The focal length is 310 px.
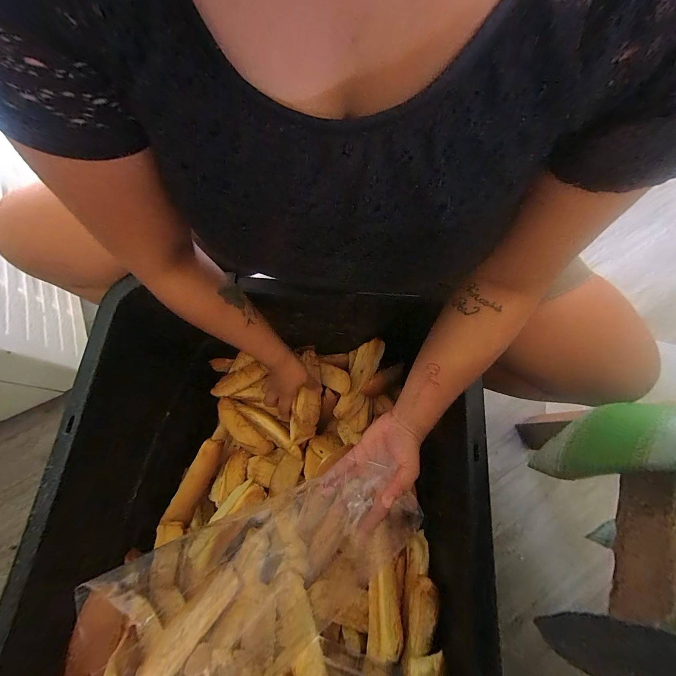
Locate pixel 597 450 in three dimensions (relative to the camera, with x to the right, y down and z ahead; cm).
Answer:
(24.9, 10.8, 29.5)

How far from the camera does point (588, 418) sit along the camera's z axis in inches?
12.36

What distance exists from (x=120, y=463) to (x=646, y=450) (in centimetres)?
58.7

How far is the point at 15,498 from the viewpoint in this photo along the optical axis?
67.9 centimetres

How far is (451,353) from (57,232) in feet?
1.547

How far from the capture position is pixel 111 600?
0.385 metres

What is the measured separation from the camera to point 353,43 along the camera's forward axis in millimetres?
141

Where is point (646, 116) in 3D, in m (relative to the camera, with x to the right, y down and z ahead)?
(0.146, -0.104, 0.146)

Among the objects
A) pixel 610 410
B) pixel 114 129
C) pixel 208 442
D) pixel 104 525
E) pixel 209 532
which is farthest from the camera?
pixel 208 442

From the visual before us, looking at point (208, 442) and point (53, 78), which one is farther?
point (208, 442)

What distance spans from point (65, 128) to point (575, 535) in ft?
2.985

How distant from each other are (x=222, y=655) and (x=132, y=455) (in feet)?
0.901

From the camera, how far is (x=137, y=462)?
45.5cm

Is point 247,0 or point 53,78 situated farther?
point 53,78

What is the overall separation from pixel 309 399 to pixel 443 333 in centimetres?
25.4

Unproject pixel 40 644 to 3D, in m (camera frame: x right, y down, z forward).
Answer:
(-0.316, 0.326, 0.328)

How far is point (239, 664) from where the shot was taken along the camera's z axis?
14.51 inches

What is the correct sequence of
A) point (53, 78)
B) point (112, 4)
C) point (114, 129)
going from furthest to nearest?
1. point (114, 129)
2. point (53, 78)
3. point (112, 4)

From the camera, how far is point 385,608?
373mm

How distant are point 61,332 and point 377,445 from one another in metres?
0.703

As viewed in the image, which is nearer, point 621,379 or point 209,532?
point 621,379

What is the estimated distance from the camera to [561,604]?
21.95 inches

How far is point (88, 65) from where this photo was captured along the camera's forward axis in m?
0.150
